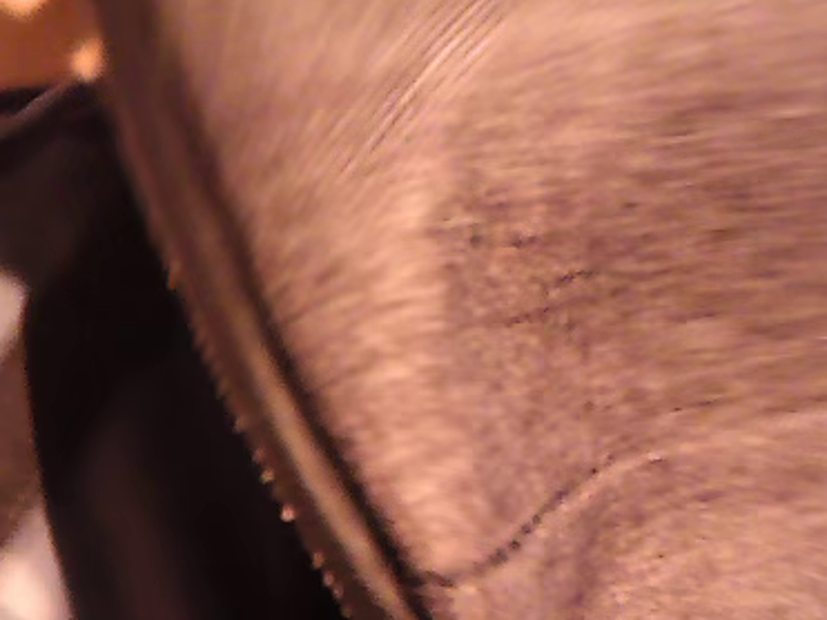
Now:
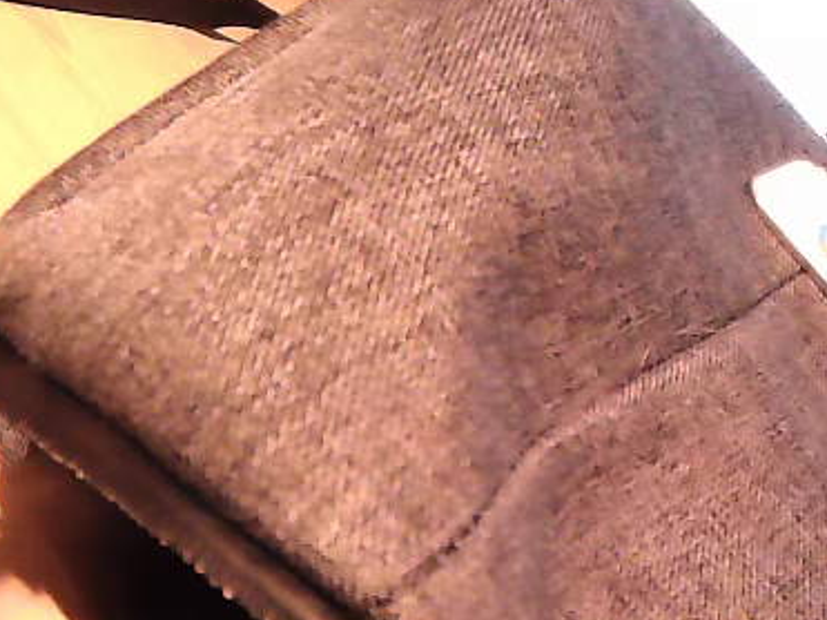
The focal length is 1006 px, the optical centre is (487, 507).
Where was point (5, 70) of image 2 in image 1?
out of view
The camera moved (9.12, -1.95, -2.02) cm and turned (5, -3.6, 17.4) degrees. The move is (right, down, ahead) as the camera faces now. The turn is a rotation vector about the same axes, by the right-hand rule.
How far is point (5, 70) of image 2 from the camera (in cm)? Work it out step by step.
Same point in image 1: out of view, so can't triangulate
Depth ~ 50.4 cm
